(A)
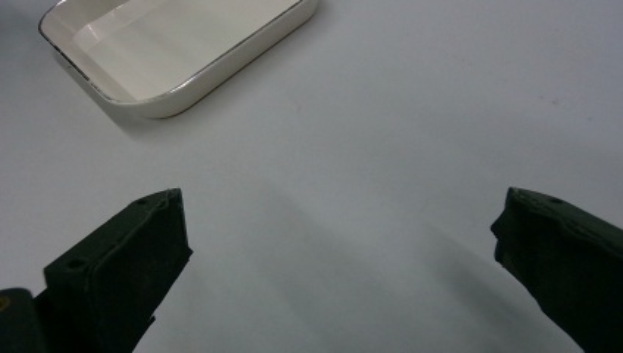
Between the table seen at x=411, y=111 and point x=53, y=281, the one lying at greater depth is the table seen at x=411, y=111.
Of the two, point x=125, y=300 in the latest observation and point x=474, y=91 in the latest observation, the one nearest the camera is point x=125, y=300 in the latest observation.
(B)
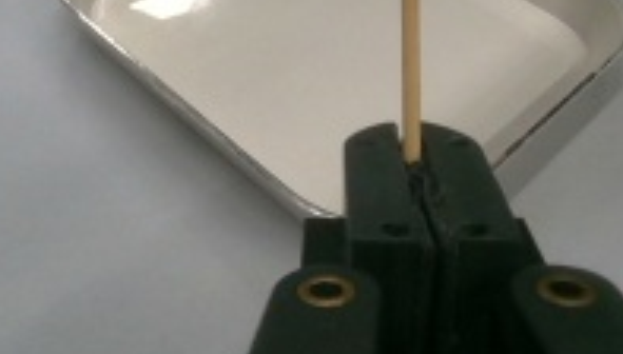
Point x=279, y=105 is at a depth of 20.7 cm.
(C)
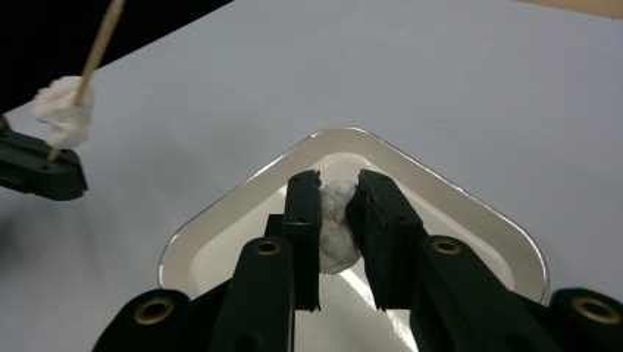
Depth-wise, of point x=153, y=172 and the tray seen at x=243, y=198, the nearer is the tray seen at x=243, y=198.
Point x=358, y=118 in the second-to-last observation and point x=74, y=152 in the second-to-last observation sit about 8.2 cm from each other.
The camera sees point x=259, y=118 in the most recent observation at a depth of 26.9 cm.
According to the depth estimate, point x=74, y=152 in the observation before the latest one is 19.0 cm from the camera.
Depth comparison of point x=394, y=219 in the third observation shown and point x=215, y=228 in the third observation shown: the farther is point x=215, y=228 in the third observation shown.
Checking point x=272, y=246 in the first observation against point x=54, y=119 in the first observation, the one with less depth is point x=272, y=246 in the first observation.
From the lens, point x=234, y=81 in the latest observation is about 31.6 cm away.
